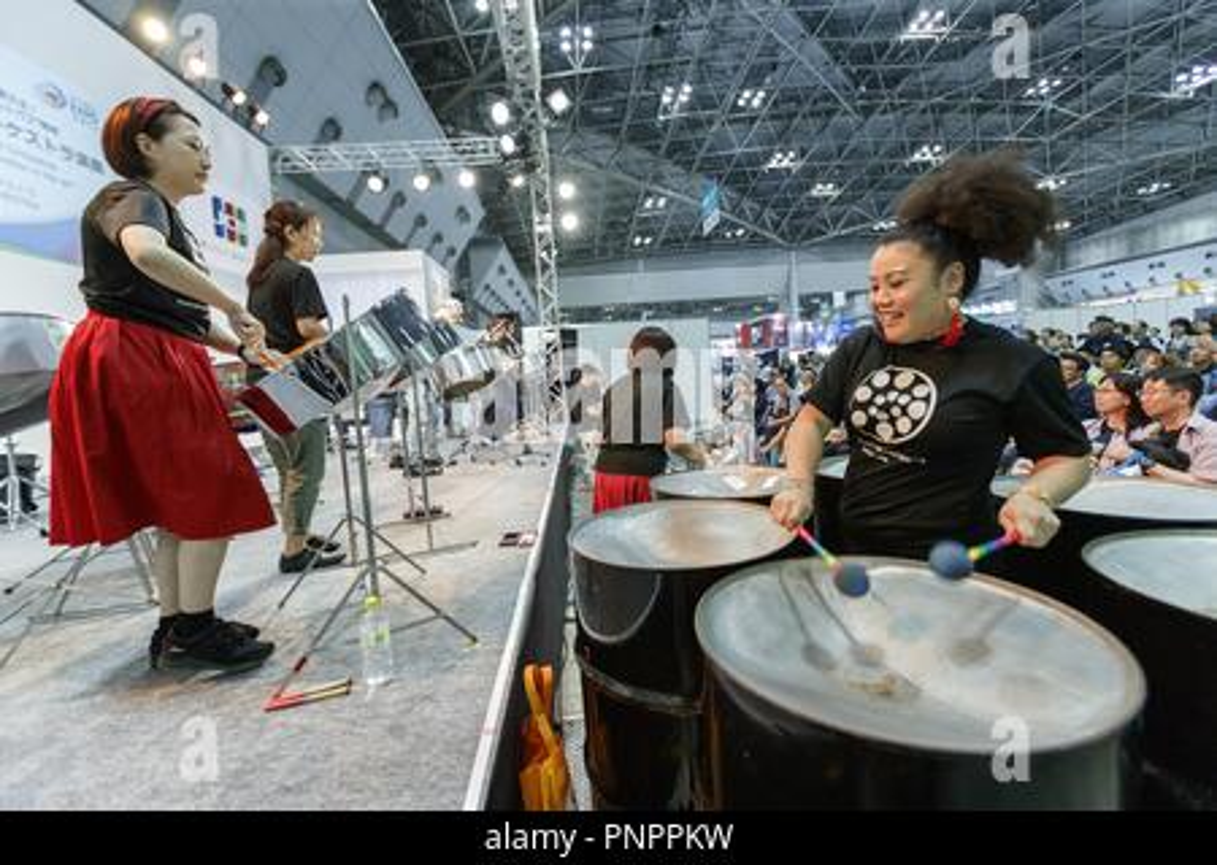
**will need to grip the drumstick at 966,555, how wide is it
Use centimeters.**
Close to 5.0 cm.

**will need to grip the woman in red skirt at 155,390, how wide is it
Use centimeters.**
Close to 49.5 cm.

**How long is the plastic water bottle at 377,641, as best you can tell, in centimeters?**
It's about 23.7 cm long.

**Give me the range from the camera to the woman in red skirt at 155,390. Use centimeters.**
Close to 180.6 cm.

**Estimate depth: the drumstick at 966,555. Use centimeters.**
127.3 cm or so.

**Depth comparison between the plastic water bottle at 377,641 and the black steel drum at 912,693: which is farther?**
The farther one is the plastic water bottle.

